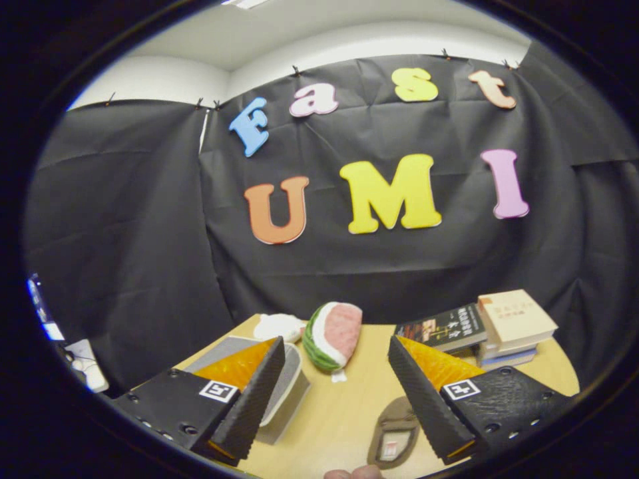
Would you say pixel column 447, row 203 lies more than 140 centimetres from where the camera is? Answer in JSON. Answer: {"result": false}
